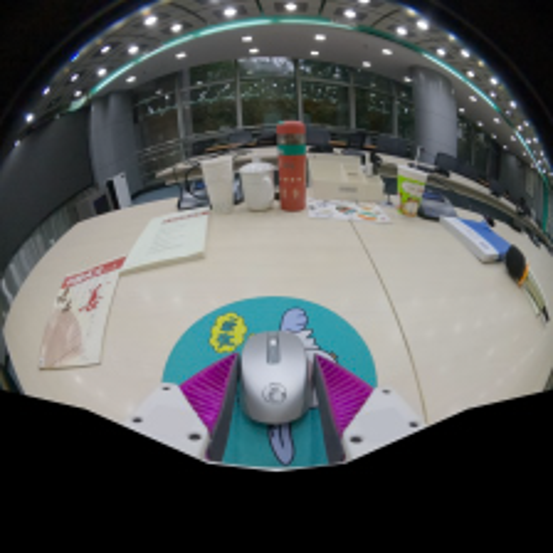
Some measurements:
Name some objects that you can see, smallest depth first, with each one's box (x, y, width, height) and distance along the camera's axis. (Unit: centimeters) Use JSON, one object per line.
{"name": "teal mouse pad", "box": [163, 296, 215, 173], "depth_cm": 24.0}
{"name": "red thermos bottle", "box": [276, 121, 30, 91], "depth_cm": 40.5}
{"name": "white notepad", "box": [121, 207, 89, 67], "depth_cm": 42.3}
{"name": "green and white cup", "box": [397, 165, 30, 52], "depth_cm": 42.4}
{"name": "white paper cup", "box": [200, 156, 35, 59], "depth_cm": 46.2}
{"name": "white ceramic mug", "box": [239, 158, 35, 52], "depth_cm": 46.3}
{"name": "colorful sticker sheet", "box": [309, 200, 81, 22], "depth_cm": 52.8}
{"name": "beige box", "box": [306, 153, 79, 49], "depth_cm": 58.3}

